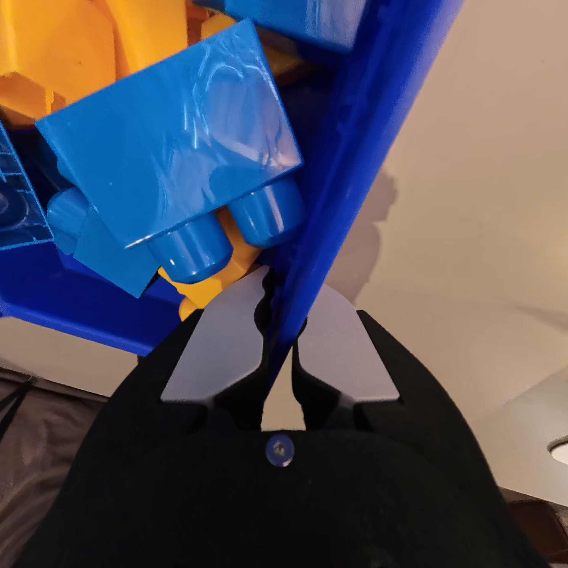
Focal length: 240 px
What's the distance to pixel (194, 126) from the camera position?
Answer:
~2.8 inches
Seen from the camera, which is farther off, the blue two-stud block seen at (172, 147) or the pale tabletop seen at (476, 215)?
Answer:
the pale tabletop
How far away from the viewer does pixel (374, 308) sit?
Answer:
~7.8 inches
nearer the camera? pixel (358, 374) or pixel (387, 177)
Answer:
pixel (358, 374)
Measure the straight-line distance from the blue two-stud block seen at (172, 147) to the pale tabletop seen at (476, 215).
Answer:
~6.7 inches
